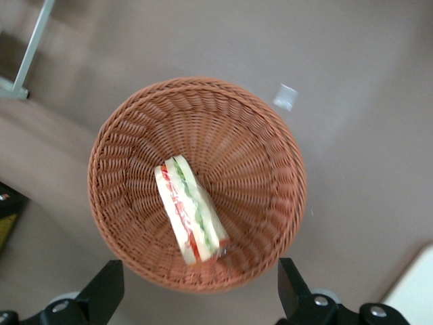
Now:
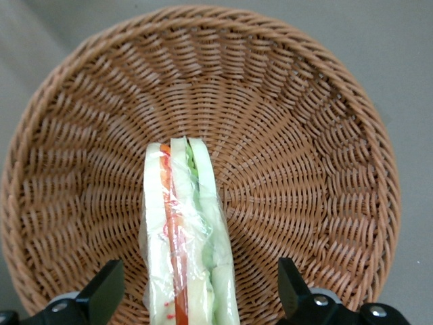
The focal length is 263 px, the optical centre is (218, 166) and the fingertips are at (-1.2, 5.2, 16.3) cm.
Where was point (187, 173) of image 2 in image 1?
[178, 179]
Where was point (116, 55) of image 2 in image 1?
[141, 108]
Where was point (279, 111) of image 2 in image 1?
[241, 128]
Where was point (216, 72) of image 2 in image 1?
[200, 107]
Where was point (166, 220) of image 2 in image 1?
[175, 207]
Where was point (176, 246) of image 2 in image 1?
[183, 217]
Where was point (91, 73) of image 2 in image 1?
[127, 119]
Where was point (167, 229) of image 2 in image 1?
[177, 211]
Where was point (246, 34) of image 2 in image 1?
[212, 91]
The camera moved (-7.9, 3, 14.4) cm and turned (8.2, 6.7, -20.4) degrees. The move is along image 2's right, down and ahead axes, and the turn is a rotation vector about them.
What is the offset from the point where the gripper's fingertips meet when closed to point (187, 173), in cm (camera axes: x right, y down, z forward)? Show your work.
Same point in image 1: (178, 179)
Lens distortion: small
Without the rotation = (178, 179) rotated by (-8.2, -6.7, 20.4) degrees = (137, 196)
Disparity in x = 137 − 187 = -50 px
Pixels from centre = 137 − 218 = -81 px
Depth = (focal length × move right − pixels from centre × move ahead) ÷ disparity = (263 × (-7.9) − (-81) × 14.4) ÷ (-50) = (-2077.7 − (-1166.4)) ÷ (-50) = -911.3 ÷ (-50) = 18.2 cm
Right of the camera = (x − centre x) × depth ÷ focal length = (187 − 218) × 18.2 ÷ 263 = -2.1 cm
Down from the camera = (y − centre y) × depth ÷ focal length = (173 − 166) × 18.2 ÷ 263 = 0.5 cm
From the fingertips = (right, down, depth) − fingertips = (-2.1, 0.5, 18.2) − (-1.2, 5.2, 16.3) = (-0.9, -4.7, 1.9) cm
Would the fingertips close on that exact spot? no
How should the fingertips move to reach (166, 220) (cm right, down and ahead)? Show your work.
Same point in image 1: (175, 207)
Lens distortion: small
Without the rotation = (175, 207) rotated by (-8.2, -6.7, 20.4) degrees = (122, 223)
Disparity in x = 122 − 166 = -44 px
Pixels from centre = 122 − 218 = -96 px
Depth = (focal length × move right − pixels from centre × move ahead) ÷ disparity = (263 × (-7.9) − (-96) × 14.4) ÷ (-44) = (-2077.7 − (-1382.4)) ÷ (-44) = -695.3 ÷ (-44) = 15.8 cm
Right of the camera = (x − centre x) × depth ÷ focal length = (166 − 218) × 15.8 ÷ 263 = -3.1 cm
Down from the camera = (y − centre y) × depth ÷ focal length = (220 − 166) × 15.8 ÷ 263 = 3.2 cm
From the fingertips = (right, down, depth) − fingertips = (-3.1, 3.2, 15.8) − (-1.2, 5.2, 16.3) = (-1.9, -2.0, -0.5) cm
Would the fingertips close on that exact spot? no
